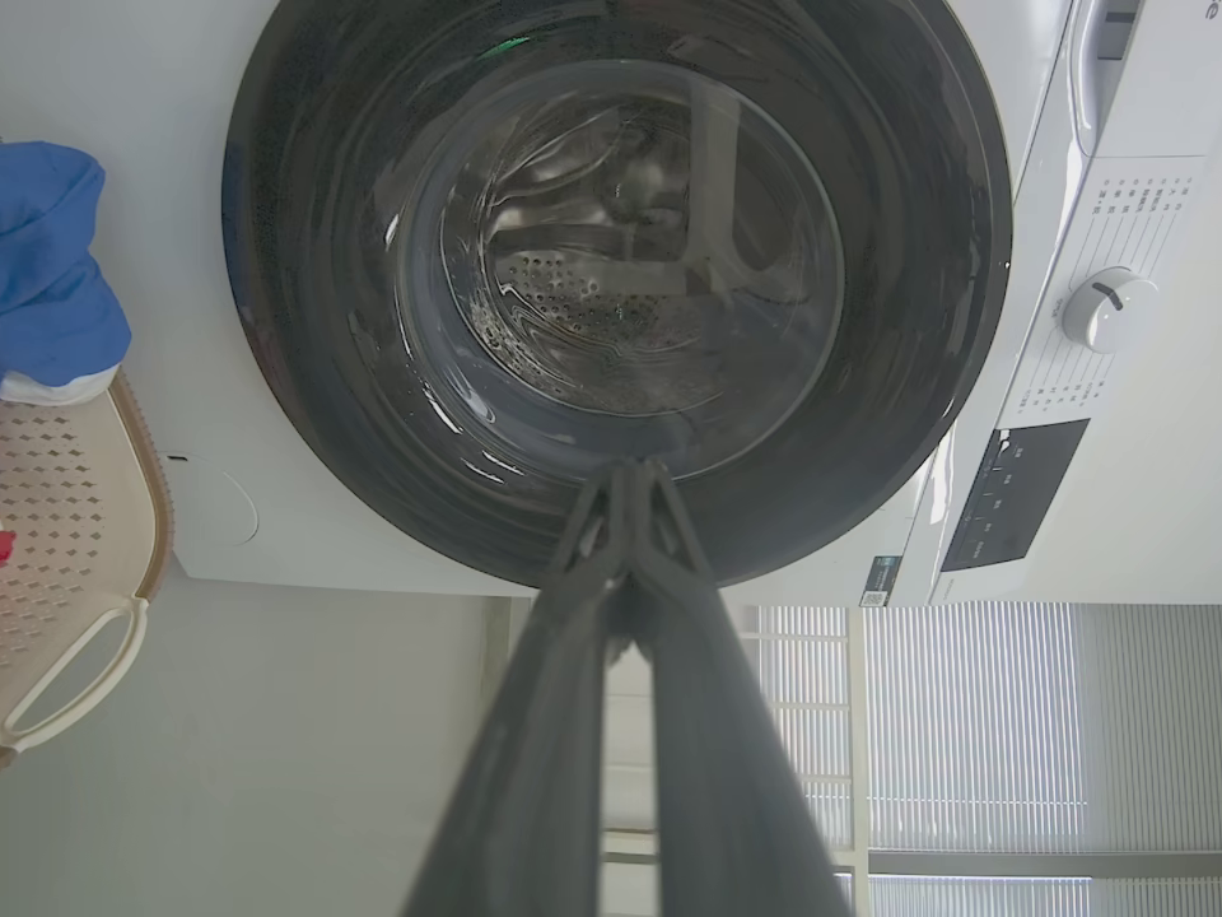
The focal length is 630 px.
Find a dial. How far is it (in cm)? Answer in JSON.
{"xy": [1104, 310], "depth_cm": 42.8}
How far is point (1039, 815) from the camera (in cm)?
167.9
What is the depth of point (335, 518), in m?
0.57
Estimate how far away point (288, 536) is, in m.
0.59
